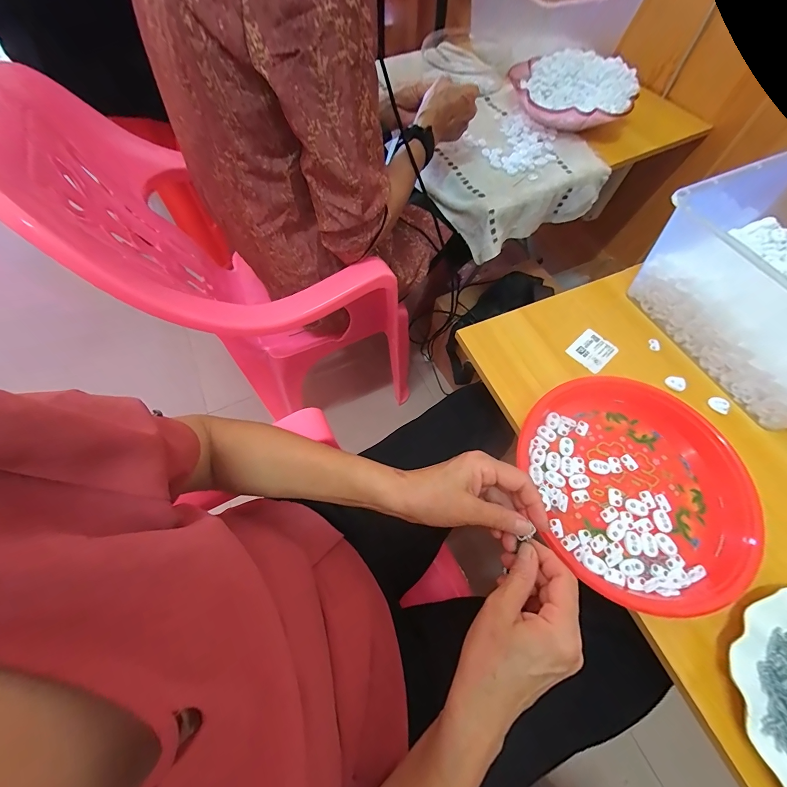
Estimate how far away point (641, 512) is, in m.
0.36
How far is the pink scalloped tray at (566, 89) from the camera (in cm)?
68.8
